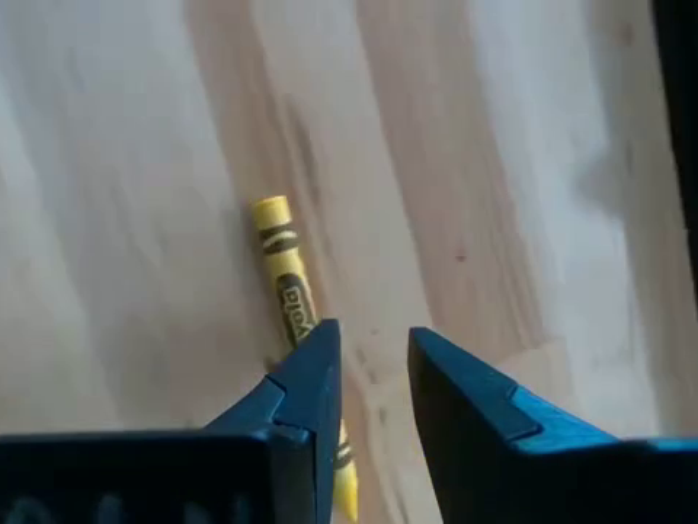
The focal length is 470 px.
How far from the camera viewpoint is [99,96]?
111 mm

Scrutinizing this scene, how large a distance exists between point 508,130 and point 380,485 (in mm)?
111

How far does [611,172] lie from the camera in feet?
0.49

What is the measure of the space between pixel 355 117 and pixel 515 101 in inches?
1.95

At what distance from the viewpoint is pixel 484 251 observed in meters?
0.14

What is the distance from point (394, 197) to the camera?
0.13 metres

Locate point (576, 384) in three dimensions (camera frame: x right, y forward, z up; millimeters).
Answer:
(73, 153, -40)

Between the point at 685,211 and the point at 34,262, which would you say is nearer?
the point at 34,262

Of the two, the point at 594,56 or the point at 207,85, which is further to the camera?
the point at 594,56

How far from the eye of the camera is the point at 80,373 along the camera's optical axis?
11.5cm

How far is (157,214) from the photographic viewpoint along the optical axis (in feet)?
0.38

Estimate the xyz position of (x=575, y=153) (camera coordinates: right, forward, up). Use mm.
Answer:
(70, 146, 33)

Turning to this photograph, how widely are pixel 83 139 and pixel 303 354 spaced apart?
7.7 centimetres

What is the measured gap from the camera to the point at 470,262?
0.14m

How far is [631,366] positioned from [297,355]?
12.9 centimetres

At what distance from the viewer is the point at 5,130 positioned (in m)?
0.11

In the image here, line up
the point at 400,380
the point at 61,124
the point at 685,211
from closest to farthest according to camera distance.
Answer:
the point at 61,124, the point at 400,380, the point at 685,211
